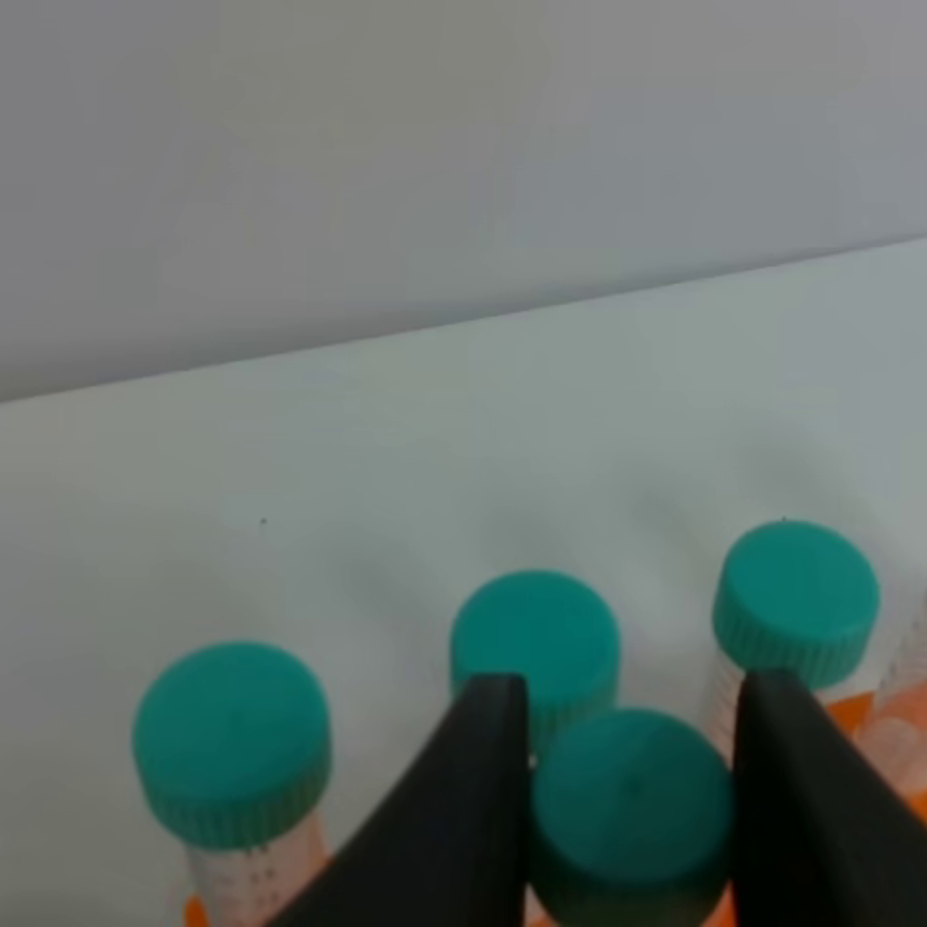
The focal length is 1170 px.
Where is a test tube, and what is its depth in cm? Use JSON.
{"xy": [232, 725], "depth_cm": 11.6}
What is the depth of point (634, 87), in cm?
30.3
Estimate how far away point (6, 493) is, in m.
0.266
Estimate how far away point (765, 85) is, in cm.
32.0
